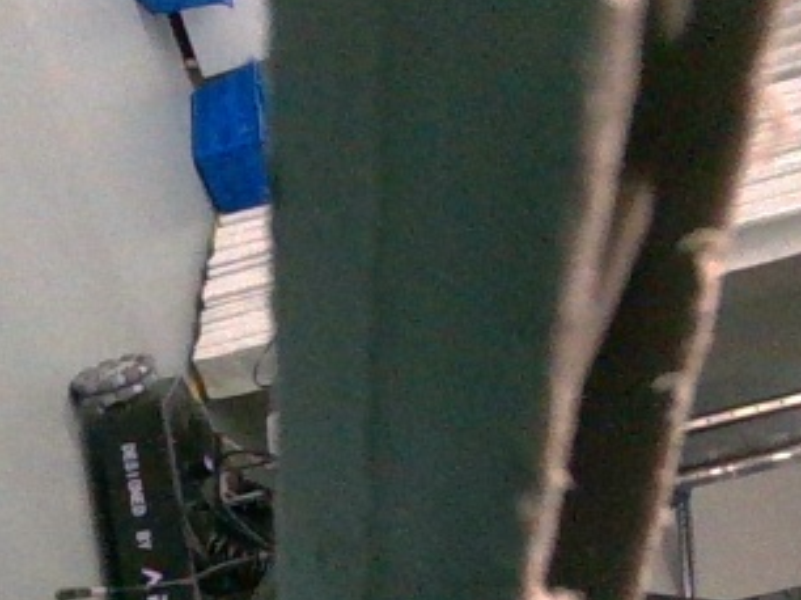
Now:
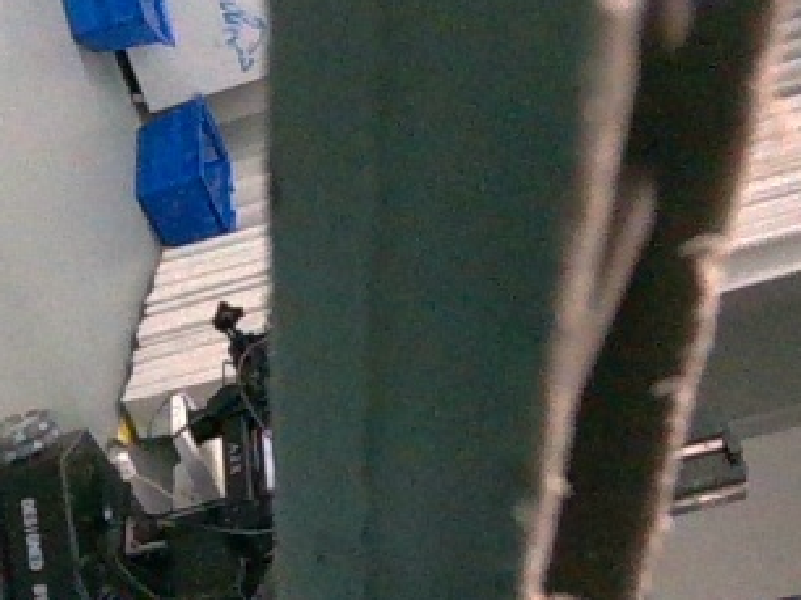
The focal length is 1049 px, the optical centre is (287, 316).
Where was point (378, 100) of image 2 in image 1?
on the gripper
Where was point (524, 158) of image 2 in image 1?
on the gripper
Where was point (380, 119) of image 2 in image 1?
on the gripper
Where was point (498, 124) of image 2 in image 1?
on the gripper
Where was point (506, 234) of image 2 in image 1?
on the gripper
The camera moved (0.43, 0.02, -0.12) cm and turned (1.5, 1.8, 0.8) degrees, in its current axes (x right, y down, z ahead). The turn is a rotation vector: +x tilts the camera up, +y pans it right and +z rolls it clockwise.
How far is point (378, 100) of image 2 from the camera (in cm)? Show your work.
Same point in image 1: it moves with the camera, so can't triangulate
Estimated depth ≈ 4.8 cm
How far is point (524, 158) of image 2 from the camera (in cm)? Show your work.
Same point in image 1: it moves with the camera, so can't triangulate
Estimated depth ≈ 4.7 cm
